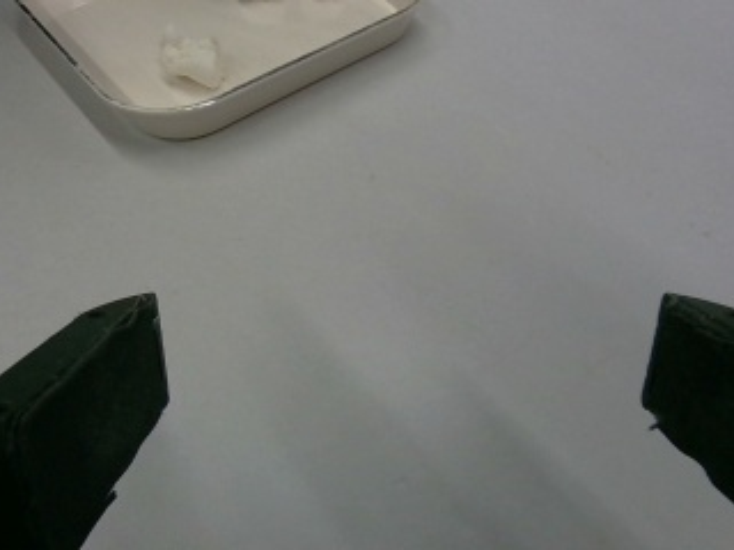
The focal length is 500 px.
Point x=92, y=335 is at a depth of 71 mm.
The Euclidean distance from point x=652, y=498 to point x=92, y=335 measures 129 mm.
The estimated distance from point x=677, y=223 to point x=120, y=512 is 189 mm.
